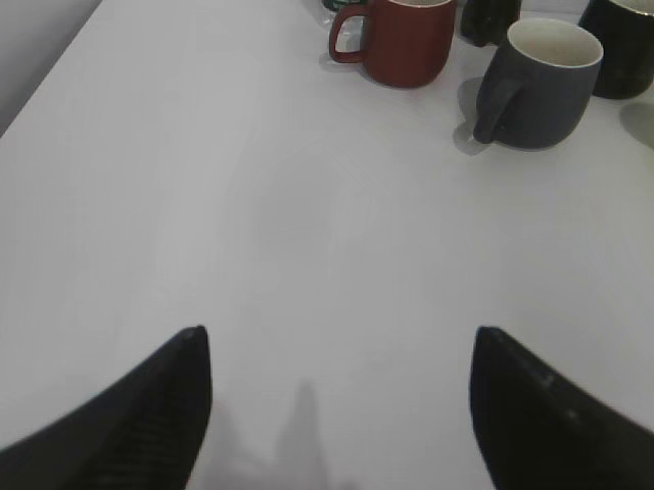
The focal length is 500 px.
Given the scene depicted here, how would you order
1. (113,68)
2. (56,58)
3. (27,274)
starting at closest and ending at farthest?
(27,274) → (113,68) → (56,58)

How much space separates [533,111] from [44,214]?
38.7cm

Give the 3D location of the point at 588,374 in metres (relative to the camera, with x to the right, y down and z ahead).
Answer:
(0.158, 0.089, 0.308)

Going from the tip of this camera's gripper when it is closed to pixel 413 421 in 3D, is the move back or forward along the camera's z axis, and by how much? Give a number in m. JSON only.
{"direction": "forward", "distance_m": 0.164}

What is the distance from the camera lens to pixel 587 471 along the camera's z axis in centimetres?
6.9

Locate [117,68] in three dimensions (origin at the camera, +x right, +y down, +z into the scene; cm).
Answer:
(-20.9, -15.7, 50.2)

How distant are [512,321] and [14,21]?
0.546 metres

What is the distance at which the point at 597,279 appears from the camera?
0.356 meters

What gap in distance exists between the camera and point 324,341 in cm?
31.4

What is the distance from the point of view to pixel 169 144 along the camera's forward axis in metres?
0.430

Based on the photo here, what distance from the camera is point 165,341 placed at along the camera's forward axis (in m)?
0.309

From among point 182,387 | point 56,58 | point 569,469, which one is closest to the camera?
point 569,469

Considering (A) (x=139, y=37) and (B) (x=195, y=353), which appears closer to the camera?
(B) (x=195, y=353)

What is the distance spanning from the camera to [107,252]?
0.352m

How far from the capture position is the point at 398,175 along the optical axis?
0.418m

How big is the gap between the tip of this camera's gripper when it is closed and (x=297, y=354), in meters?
0.193

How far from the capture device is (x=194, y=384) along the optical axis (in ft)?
0.353

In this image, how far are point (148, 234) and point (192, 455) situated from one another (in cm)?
27.9

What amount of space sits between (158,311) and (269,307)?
7.0 cm

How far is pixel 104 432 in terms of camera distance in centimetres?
7.5

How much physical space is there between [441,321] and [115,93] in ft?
1.188

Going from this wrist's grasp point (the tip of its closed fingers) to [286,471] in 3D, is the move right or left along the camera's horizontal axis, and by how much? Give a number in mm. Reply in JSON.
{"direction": "left", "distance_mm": 24}

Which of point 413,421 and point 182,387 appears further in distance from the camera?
point 413,421

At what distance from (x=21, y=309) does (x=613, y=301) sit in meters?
0.387

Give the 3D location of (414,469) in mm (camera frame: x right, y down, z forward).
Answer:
(46, 128, 268)

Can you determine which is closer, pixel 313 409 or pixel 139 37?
pixel 313 409

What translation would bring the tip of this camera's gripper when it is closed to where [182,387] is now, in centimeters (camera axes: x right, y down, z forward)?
(-3.1, 0.0, -2.0)
